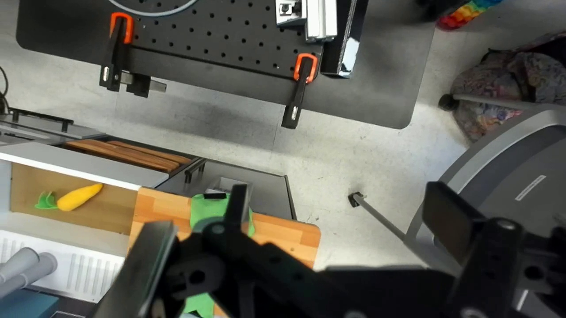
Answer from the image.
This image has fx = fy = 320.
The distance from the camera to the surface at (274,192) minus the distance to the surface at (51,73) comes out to -10.2 inches.
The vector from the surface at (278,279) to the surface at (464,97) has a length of 45.5 inches.
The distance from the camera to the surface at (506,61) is 41.4 inches.
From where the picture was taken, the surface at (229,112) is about 47.4 inches away.
